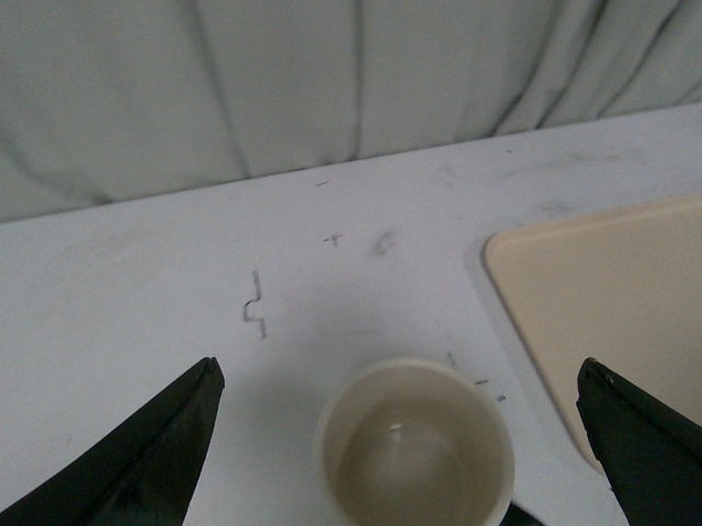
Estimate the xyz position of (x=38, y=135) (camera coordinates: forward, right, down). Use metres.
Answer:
(0.368, -0.265, -0.114)

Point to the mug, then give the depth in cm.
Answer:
(416, 444), 29.1 cm

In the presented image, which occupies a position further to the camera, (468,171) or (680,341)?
(468,171)

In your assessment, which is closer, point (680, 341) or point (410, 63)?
point (680, 341)

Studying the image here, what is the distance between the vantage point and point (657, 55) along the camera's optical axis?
0.44m

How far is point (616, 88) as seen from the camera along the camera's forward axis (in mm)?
470

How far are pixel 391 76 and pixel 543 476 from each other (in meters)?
0.34

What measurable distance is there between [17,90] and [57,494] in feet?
1.26

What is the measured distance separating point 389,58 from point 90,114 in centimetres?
25.5

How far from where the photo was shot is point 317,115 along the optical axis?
41.2 cm

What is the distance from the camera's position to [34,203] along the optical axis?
17.05 inches

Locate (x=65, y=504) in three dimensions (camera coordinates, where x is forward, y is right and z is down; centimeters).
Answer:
(6.0, -4.0, 3.3)

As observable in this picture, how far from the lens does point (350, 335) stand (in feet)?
1.14

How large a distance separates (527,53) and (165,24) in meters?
0.32

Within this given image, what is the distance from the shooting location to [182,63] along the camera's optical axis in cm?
34.2

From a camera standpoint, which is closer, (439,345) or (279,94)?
(439,345)

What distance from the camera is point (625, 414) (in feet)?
0.28

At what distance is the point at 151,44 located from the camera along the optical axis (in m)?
0.33
